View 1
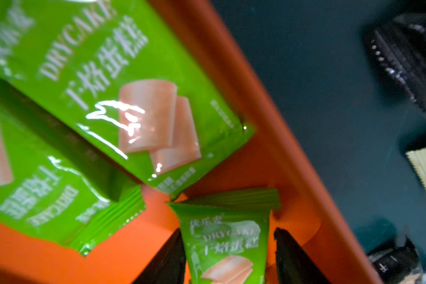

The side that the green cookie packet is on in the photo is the left.
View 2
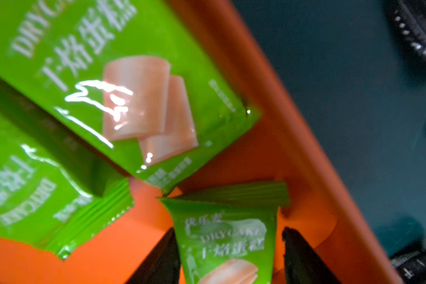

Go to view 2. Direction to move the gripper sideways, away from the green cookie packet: right.
